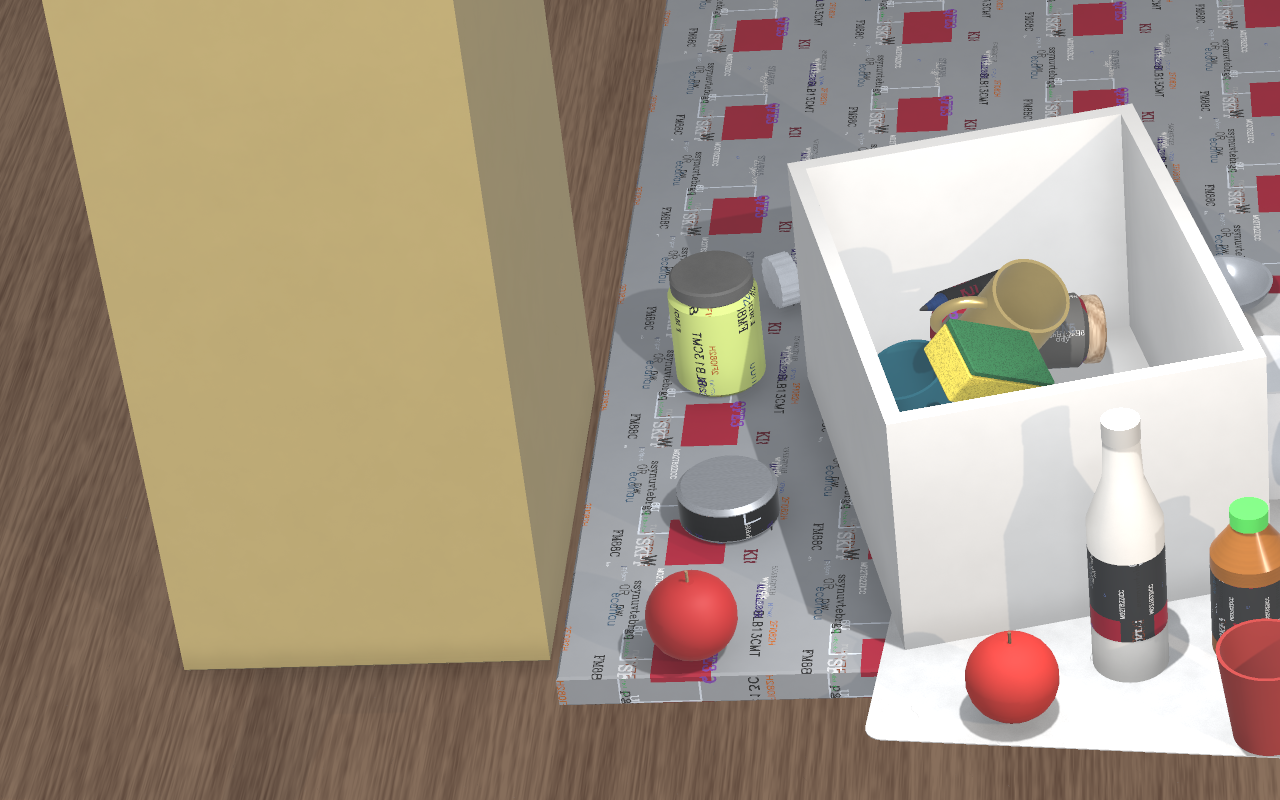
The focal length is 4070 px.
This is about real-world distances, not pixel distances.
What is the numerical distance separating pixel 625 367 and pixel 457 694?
1045mm

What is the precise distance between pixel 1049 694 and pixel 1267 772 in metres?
1.26

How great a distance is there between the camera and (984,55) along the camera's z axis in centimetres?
399.7

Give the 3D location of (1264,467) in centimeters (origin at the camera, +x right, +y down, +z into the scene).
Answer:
(49.0, 5.3, 319.9)

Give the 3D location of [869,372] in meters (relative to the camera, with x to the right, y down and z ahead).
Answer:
(0.179, -0.021, 3.178)

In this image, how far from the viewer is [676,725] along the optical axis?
14.732ft

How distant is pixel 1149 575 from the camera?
312.5cm

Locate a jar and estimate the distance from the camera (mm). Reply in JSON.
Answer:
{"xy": [716, 324], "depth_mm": 3510}

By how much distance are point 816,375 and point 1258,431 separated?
0.47 metres

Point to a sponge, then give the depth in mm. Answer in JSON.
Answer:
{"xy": [985, 360], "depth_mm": 3198}

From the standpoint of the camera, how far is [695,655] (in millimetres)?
3232

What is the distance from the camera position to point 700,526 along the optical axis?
3378 millimetres

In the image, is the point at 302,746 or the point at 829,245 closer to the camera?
the point at 829,245

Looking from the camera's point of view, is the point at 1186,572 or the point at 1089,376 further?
the point at 1089,376

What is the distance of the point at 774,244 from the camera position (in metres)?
3.75

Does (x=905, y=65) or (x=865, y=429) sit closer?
(x=865, y=429)

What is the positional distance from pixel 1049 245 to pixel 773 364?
0.879 ft

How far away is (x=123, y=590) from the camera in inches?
189.07

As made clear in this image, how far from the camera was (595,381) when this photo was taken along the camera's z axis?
5060 millimetres
